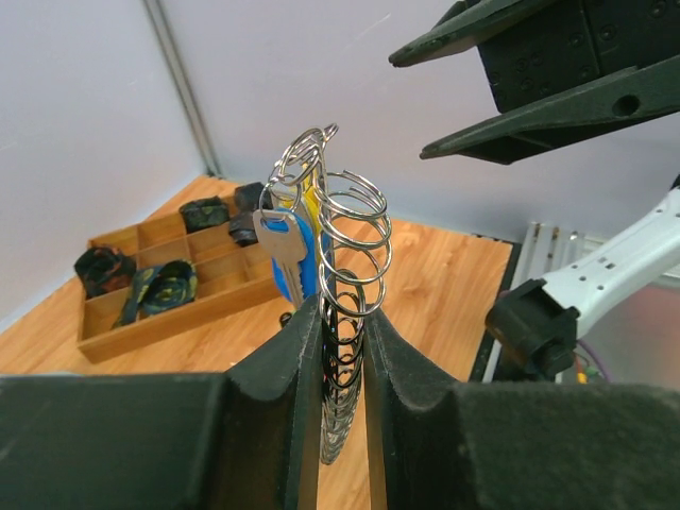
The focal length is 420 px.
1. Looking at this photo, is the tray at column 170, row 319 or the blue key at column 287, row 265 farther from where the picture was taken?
The tray, it's more distant.
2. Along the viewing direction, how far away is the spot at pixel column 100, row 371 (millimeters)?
About 597 millimeters from the camera.
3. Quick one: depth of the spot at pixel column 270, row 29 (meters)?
That's 0.711 meters.
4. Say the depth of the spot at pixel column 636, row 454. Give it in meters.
Its depth is about 0.031 meters.
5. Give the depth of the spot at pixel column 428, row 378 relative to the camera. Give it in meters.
Depth: 0.080 meters.
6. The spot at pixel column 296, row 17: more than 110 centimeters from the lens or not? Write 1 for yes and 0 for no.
0
